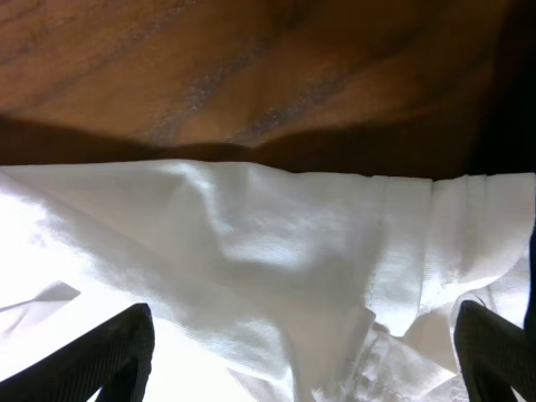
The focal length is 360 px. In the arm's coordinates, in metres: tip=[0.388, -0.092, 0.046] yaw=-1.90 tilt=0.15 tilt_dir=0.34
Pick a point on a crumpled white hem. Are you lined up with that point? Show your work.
Crumpled white hem: at (281, 257)
Where the gripper would land: (312, 261)
Offset right in the image ~ -0.012 m
Offset up in the image ~ 0.000 m
Image right, in the arm's axes = (cos(yaw), sin(yaw)) = (cos(-1.90), sin(-1.90)) = (-0.323, -0.946)
Image up, in the arm's axes = (-sin(yaw), cos(yaw)) = (0.946, -0.323)
Move = offset right * image right + offset up * image up = -0.012 * (-0.323, -0.946) + 0.000 * (0.946, -0.323) = (0.004, 0.011) m
Goal = tip + move = (0.388, -0.092) + (0.004, 0.011) = (0.392, -0.081) m
Length of the move = sqrt(0.004**2 + 0.011**2) = 0.012 m
Lined up (within 0.02 m)? 0.012 < 0.02, so yes
